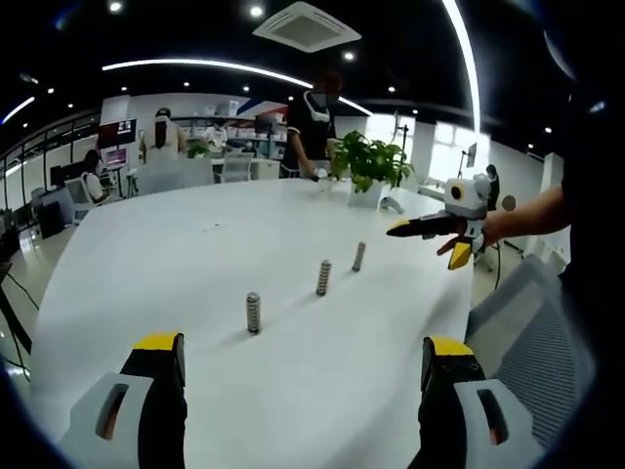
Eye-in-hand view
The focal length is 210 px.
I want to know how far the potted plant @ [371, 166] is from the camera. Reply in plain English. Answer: In this image, the depth of the potted plant @ [371, 166] is roughly 0.81 meters.
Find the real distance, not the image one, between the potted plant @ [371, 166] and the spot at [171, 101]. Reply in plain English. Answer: The vector from the potted plant @ [371, 166] to the spot at [171, 101] has a length of 5.18 meters.
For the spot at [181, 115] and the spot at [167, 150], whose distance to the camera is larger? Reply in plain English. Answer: Between the spot at [167, 150] and the spot at [181, 115], the one that lies farther from the camera is the spot at [181, 115].
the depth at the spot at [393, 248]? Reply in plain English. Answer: The distance from the camera to the spot at [393, 248] comes out to 0.50 meters.
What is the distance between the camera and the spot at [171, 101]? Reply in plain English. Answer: The spot at [171, 101] lies at roughly 3.18 meters from the camera.
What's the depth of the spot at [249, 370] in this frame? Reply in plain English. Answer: The camera sees the spot at [249, 370] at a depth of 0.18 meters.
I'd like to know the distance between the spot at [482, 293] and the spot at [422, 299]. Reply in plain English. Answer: The spot at [482, 293] and the spot at [422, 299] are 2.19 meters apart.
